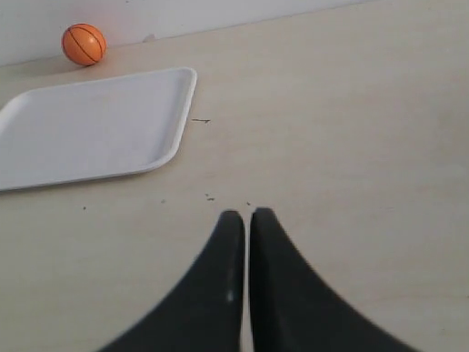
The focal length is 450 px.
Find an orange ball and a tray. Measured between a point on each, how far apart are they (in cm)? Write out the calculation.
Orange ball: at (83, 40), depth ≈ 63.6 cm
Tray: at (117, 126), depth ≈ 50.5 cm
Offset across the image ≈ 14.8 cm
Depth offset = 63.6 − 50.5 = 13.1 cm
Total distance = √(offset across the image² + depth offset²) = √(14.8² + 13.1²) = 19.8 cm
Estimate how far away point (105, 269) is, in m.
0.34
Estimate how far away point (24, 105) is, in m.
0.59
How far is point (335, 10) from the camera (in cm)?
64.5
